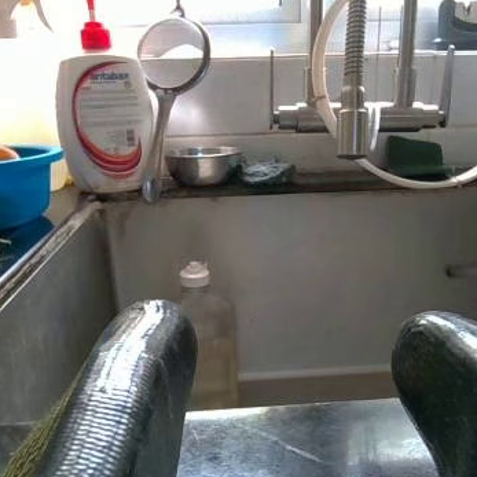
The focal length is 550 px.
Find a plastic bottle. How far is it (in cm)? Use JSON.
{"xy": [103, 101], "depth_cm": 53.8}
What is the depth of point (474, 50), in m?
0.64
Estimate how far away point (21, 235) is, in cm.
42.2
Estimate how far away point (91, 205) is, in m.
0.54
